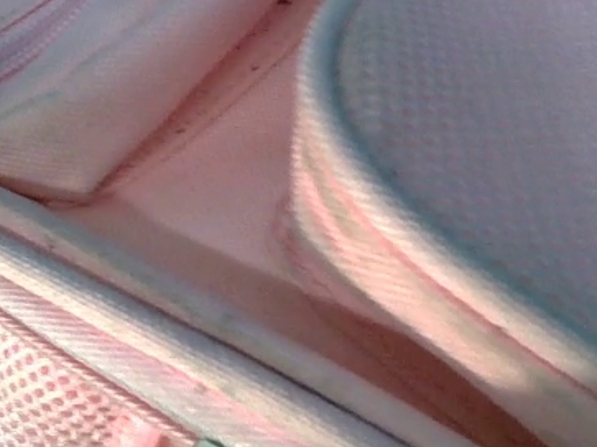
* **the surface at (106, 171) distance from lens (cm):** 10.7
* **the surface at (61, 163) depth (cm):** 10.2
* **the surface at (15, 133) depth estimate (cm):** 9.9
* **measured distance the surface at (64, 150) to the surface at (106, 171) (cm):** 0.7
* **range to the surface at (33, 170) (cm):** 10.0
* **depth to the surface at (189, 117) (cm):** 11.5
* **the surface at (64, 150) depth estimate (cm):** 10.3
